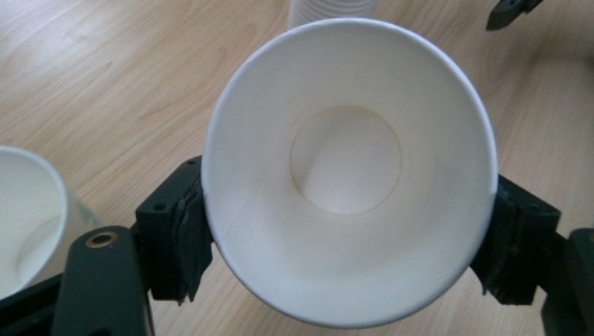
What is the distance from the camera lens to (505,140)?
278 millimetres

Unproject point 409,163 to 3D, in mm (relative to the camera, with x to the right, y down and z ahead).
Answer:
(41, -2, 111)

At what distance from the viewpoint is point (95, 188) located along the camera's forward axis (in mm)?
211

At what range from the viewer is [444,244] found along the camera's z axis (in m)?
0.082

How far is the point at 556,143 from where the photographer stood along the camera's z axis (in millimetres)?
286

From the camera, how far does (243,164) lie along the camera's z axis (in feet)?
0.308

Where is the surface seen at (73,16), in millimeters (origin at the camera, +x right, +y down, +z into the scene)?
(-198, -135, 268)

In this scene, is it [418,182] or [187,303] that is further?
[187,303]

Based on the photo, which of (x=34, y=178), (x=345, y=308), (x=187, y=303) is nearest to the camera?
(x=345, y=308)

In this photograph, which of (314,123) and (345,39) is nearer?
(345,39)

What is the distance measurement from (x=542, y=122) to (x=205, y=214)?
0.343m

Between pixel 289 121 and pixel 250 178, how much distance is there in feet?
0.092

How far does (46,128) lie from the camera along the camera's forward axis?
0.223 m

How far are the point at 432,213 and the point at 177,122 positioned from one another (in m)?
0.207

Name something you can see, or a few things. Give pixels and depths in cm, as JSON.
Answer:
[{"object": "paper cup", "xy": [350, 174], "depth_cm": 12.5}]

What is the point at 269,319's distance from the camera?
0.193m

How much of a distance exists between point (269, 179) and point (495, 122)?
0.881 feet

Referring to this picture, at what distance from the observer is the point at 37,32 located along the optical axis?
25.5 cm
